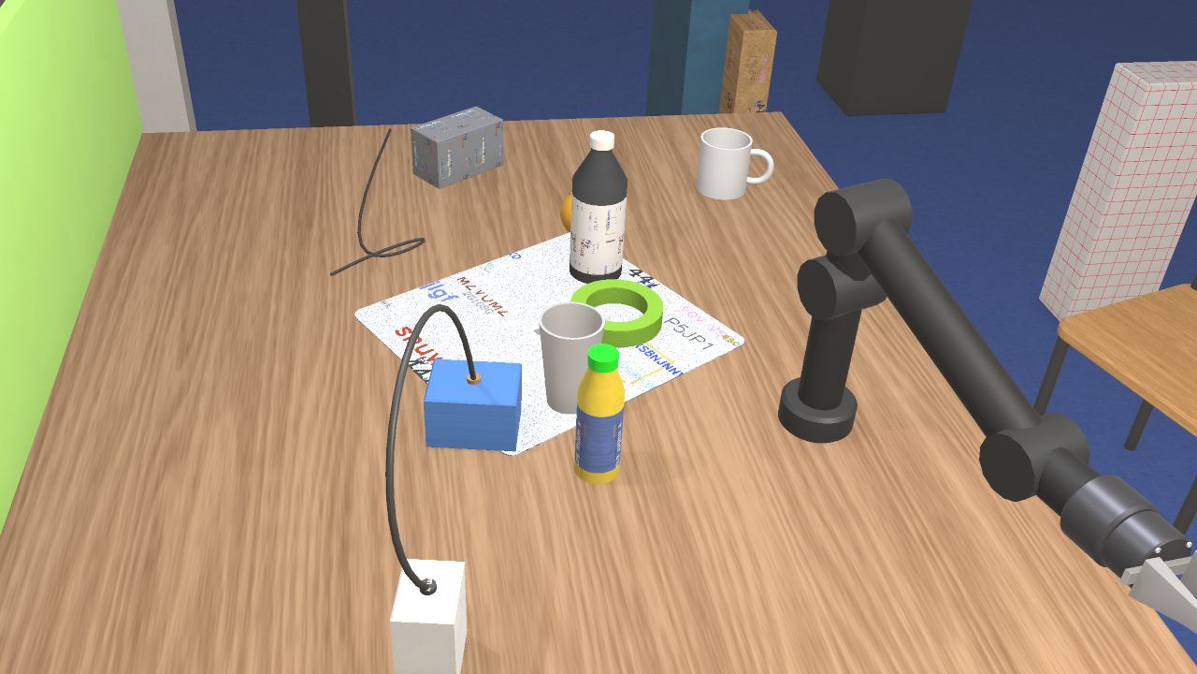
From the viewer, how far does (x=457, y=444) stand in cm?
115.9

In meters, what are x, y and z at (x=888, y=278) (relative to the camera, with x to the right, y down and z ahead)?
(0.272, -0.055, 1.039)

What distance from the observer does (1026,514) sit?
3.690ft

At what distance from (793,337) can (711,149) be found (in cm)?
37.6

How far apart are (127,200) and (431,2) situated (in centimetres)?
375.6

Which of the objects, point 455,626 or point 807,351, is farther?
point 807,351

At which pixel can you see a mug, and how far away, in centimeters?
(728, 164), 161.4 centimeters

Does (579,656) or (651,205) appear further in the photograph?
(651,205)

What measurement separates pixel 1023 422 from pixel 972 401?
0.155ft

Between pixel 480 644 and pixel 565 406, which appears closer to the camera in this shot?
pixel 480 644

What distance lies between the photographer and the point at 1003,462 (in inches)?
38.60

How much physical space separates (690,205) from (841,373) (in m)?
0.531

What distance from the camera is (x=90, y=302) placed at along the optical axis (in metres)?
1.355

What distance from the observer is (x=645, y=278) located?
145.6cm

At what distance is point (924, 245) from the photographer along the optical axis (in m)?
3.449

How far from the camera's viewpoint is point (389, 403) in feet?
4.010

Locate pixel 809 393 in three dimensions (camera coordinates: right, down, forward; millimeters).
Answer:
(226, 61, 1187)

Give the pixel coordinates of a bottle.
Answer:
(598,213)

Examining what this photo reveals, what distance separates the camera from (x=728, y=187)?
163.6 centimetres
